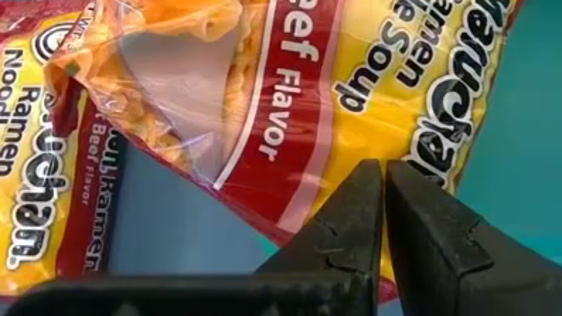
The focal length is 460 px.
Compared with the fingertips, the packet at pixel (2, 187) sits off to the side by 13.7 cm to the left.
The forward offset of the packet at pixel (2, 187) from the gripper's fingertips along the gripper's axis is 5.1 cm.
